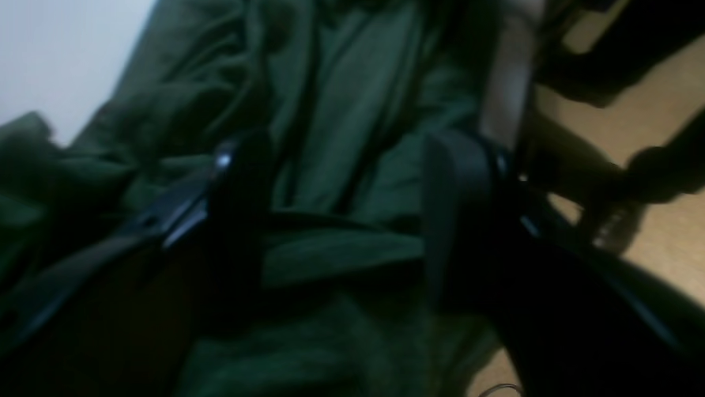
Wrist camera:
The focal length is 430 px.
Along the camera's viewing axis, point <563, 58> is 110.4 cm out.
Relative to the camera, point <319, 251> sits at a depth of 20.3 cm.
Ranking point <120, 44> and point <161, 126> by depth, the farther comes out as point <120, 44>.
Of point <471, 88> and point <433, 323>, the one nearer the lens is point <433, 323>.
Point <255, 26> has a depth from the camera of 23.7 cm.
